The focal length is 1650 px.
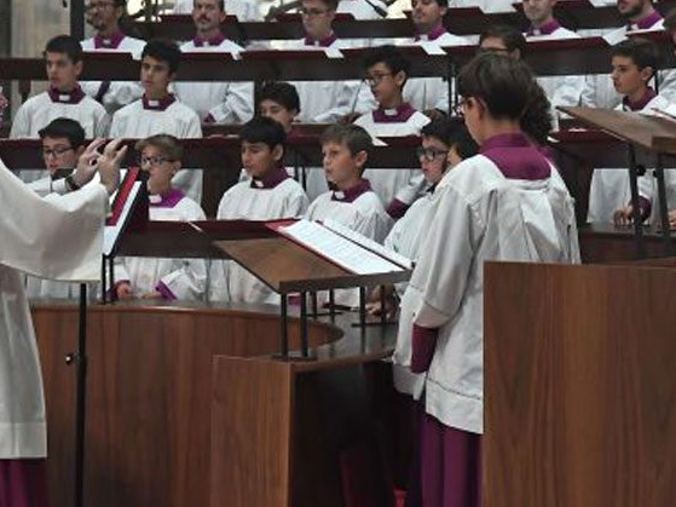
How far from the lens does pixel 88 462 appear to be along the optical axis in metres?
6.50

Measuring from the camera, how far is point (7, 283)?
5.08m

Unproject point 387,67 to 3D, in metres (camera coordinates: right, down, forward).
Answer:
(0.28, -1.04, 9.27)

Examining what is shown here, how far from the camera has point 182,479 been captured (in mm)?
6314

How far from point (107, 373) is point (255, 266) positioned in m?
2.03

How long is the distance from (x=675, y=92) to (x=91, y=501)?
3.42 metres

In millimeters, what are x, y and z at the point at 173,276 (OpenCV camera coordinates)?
(-766, 107, 7666)

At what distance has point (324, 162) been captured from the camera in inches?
297

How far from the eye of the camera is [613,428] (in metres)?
3.31

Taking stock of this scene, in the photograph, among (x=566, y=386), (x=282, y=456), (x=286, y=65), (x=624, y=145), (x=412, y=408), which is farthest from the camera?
(x=286, y=65)

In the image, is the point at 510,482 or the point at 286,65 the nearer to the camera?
the point at 510,482

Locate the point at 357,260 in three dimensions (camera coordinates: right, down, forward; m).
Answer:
(0.06, 0.02, 4.75)

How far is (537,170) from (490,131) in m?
0.17

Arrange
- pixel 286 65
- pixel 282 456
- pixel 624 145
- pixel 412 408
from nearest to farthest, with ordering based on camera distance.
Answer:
pixel 282 456 < pixel 412 408 < pixel 624 145 < pixel 286 65

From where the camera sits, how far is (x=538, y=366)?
3.39 metres

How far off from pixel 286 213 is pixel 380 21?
12.3ft

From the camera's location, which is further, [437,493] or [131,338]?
[131,338]

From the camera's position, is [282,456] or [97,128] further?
[97,128]

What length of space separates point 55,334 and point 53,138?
1.76 m

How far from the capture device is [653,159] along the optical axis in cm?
603

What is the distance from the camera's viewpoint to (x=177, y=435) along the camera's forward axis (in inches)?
248

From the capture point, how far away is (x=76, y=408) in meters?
5.98

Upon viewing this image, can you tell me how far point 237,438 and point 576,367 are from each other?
4.57 ft
